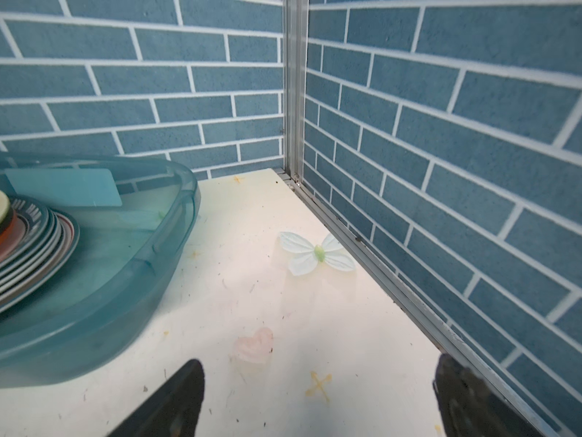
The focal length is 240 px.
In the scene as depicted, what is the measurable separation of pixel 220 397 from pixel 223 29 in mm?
474

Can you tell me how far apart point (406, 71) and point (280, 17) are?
28.0 centimetres

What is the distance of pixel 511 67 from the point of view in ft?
0.619

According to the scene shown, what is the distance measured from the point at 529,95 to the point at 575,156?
56 millimetres

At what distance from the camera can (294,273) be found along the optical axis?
30.5 centimetres

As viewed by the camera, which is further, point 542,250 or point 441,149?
point 441,149

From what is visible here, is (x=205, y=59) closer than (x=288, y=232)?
No

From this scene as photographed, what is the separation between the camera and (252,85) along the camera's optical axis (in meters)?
0.477

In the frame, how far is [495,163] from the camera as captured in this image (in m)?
0.212

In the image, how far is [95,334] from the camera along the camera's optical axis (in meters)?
0.184

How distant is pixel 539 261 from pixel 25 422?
1.400 feet

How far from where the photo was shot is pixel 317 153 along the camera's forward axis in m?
0.499

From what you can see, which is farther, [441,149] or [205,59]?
[205,59]

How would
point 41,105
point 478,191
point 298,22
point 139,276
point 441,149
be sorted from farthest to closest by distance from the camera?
1. point 298,22
2. point 41,105
3. point 441,149
4. point 478,191
5. point 139,276

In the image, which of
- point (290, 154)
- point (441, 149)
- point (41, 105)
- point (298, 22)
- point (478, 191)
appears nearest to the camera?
point (478, 191)

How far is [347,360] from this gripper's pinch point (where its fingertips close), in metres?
0.155

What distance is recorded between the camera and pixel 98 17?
356 mm

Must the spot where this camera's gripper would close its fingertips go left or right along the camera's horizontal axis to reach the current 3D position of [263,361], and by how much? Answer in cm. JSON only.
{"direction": "left", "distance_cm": 3.2}

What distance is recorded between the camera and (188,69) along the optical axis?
0.423 meters

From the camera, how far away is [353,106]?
0.375 metres

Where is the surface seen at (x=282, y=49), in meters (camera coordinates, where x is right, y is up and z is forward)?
(-0.013, 0.292, 0.471)

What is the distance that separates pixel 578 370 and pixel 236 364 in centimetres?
29.9

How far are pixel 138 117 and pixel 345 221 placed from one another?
15.15 inches

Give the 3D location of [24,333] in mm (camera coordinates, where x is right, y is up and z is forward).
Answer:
(-154, -63, 157)

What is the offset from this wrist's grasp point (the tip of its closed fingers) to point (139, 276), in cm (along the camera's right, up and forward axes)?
(-11.8, 1.4, 9.8)

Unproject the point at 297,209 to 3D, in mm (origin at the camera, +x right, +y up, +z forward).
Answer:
(14, 12, 417)

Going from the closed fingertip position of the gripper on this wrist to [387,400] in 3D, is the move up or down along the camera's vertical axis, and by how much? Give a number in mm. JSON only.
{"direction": "down", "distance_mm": 90}
